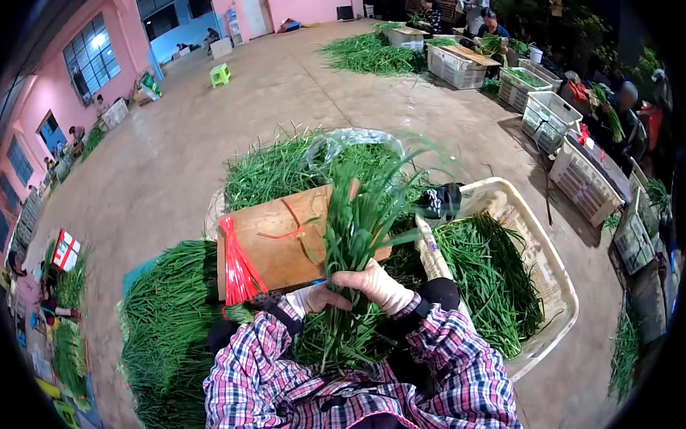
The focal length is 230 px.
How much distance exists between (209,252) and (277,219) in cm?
41.6

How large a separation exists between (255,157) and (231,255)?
930 mm

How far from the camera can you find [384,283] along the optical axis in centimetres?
36.2

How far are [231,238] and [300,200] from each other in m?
0.299

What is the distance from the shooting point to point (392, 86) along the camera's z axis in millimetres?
1940

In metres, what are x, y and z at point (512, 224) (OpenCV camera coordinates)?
(0.700, 0.052, 0.764)

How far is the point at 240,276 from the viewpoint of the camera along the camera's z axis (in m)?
0.675

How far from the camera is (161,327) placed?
2.082ft

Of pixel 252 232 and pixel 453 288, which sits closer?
pixel 453 288

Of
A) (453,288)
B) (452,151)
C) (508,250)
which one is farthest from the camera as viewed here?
(452,151)

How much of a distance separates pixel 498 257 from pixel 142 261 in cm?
181.0

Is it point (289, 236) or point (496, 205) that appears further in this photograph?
point (496, 205)

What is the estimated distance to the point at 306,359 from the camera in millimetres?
584

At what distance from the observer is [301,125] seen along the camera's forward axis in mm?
1665

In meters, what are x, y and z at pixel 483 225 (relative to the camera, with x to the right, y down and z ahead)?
(0.594, 0.054, 0.849)

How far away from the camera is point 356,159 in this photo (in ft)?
3.438

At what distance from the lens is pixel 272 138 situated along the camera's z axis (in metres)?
1.600

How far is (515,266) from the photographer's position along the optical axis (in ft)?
2.385

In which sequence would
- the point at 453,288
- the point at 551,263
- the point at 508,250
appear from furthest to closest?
the point at 508,250, the point at 551,263, the point at 453,288

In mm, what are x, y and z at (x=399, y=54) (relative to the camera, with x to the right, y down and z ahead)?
(663, -1835, 2136)

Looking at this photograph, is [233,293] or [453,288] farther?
[233,293]

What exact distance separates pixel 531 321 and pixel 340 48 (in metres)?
3.552

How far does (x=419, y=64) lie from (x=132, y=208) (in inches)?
127.60
